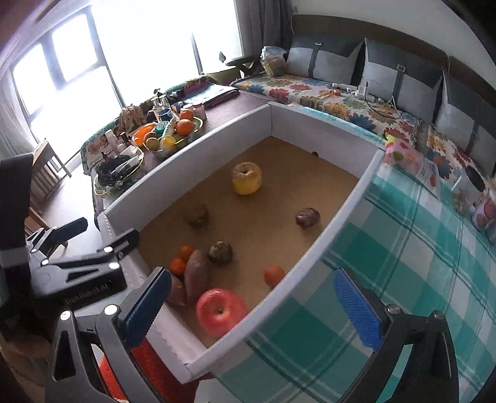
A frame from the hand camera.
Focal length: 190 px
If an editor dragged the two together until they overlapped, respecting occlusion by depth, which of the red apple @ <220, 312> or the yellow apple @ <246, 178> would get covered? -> the yellow apple
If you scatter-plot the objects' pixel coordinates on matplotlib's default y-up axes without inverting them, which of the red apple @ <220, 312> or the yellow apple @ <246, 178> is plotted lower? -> the yellow apple
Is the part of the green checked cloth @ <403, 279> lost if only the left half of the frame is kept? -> yes
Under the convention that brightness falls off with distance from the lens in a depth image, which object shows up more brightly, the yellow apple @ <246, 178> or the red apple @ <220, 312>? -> the red apple
